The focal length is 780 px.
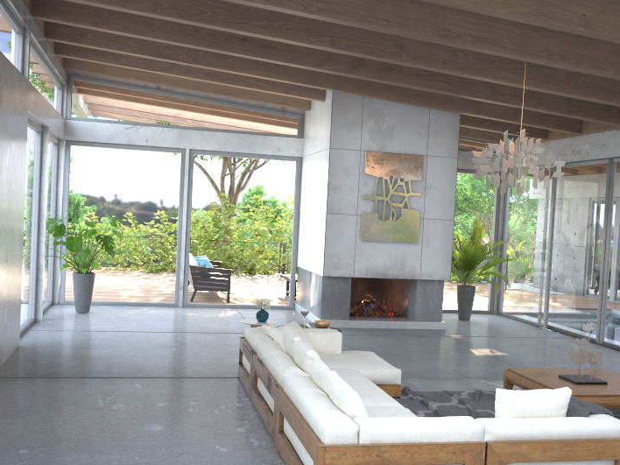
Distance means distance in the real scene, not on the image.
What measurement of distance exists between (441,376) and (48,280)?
7.06m

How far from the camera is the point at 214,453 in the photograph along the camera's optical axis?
533 cm

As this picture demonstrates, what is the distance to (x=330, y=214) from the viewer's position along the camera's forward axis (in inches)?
457

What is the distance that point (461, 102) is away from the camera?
11326mm

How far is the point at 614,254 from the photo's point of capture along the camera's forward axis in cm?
1102

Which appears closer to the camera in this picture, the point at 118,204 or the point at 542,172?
the point at 542,172

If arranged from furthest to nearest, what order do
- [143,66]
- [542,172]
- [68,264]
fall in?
[68,264]
[143,66]
[542,172]

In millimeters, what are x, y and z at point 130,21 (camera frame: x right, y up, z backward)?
(-2081, 2457, -9220)

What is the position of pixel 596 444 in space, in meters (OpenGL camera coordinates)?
(1.70, -1.26, -4.52)

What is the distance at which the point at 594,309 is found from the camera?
11449 mm

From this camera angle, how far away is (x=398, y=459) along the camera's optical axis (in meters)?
4.26

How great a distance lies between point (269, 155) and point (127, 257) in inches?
116

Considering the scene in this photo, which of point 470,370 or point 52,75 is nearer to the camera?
point 470,370

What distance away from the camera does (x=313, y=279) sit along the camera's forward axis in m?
12.3

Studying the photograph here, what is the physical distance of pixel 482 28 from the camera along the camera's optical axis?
7.61 meters

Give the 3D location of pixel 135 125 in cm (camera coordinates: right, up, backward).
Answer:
(-288, 176, -1304)

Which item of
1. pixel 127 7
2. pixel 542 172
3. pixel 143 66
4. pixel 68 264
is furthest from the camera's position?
pixel 68 264

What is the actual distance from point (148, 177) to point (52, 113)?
2363 millimetres

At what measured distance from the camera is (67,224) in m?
12.9

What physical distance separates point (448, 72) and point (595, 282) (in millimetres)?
4557

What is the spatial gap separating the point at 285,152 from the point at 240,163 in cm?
81

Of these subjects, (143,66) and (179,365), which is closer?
(179,365)

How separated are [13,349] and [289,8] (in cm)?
474
